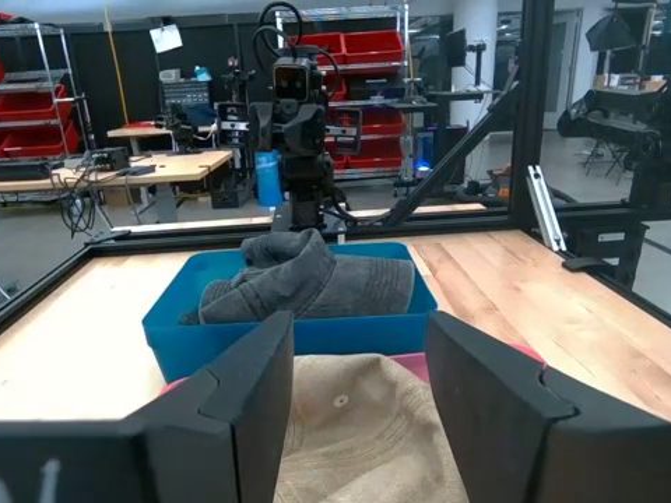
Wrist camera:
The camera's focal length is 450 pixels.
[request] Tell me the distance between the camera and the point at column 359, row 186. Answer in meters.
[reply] 3.89 meters, roughly.
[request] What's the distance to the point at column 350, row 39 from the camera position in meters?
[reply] Its depth is about 3.70 meters.
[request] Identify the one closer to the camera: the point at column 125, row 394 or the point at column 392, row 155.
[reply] I'd say the point at column 125, row 394.
